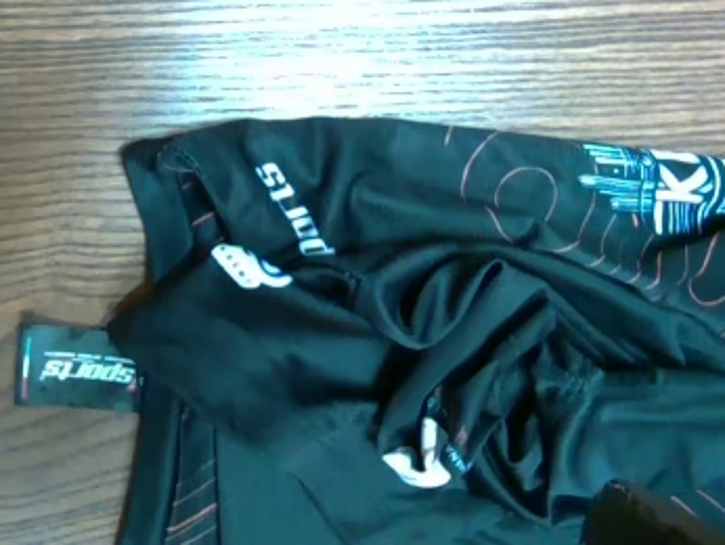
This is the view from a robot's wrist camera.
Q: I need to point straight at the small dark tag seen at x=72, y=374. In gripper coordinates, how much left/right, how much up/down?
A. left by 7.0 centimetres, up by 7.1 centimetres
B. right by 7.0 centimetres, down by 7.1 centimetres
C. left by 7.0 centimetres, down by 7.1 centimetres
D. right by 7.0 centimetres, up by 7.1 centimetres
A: C
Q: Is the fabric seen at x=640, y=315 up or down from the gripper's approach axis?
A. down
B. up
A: A
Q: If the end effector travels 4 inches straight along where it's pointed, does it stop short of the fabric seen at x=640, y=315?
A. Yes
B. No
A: A
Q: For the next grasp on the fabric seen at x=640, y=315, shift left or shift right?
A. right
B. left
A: A
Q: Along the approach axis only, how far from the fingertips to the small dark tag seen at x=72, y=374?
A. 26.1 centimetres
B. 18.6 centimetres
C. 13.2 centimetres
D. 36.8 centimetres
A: C
